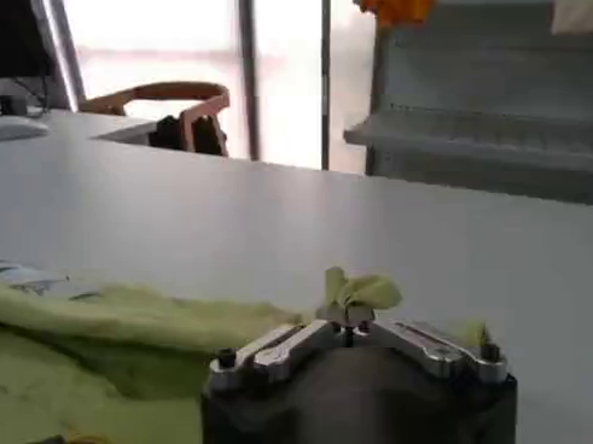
Which is closer to where the photo was taken from, point (59, 29) or point (585, 279)? Point (585, 279).
i need the depth for point (381, 22)
Give it in cm. A rough figure will do. Approx. 101cm.
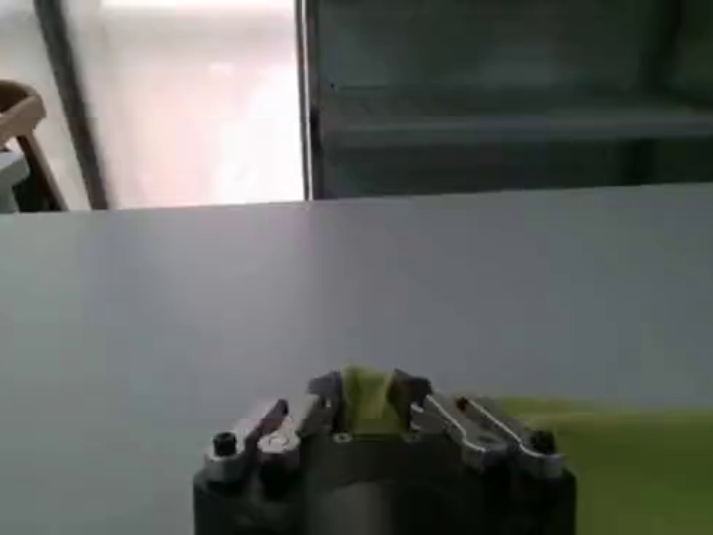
Which is closer to where the photo was taken from, point (649, 64) or point (131, 415)? Point (131, 415).
i need the depth for point (341, 355)
Give it in cm. A rough figure will do. Approx. 23cm.
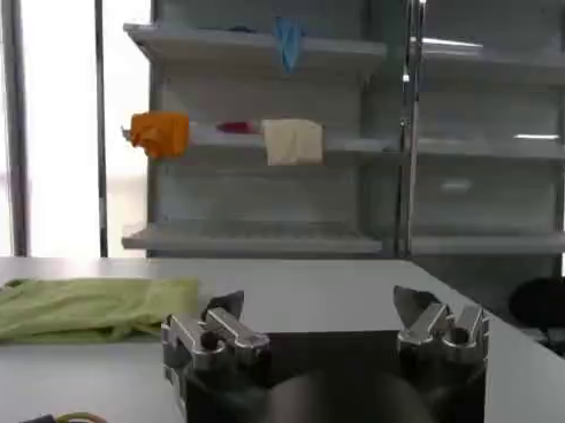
Which is closer to where the photo was taken from, point (152, 18) or point (369, 318)? Point (369, 318).
i need the depth for point (115, 209)
Give it in cm. A rough figure will do. Approx. 189cm.
